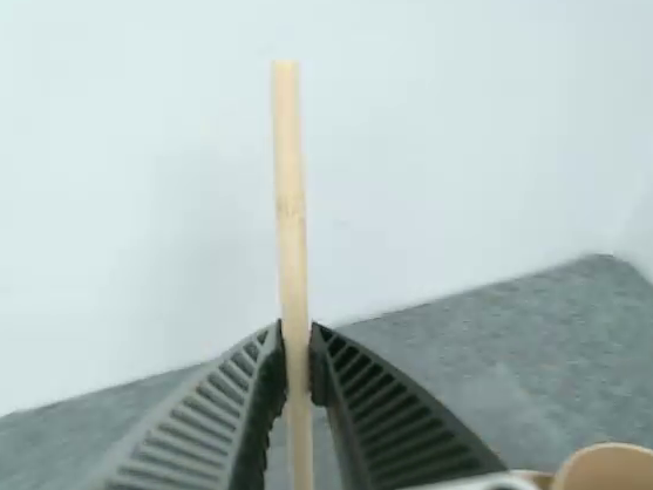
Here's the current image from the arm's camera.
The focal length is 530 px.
please estimate depth for the wooden chopstick near (291,225)
(in cm)
~11.9cm.

please estimate depth for pixel (342,284)
(in cm)
~52.9cm.

please estimate depth for pixel (26,401)
(in cm)
~44.0cm.

please estimate depth for pixel (83,367)
(in cm)
~44.7cm.

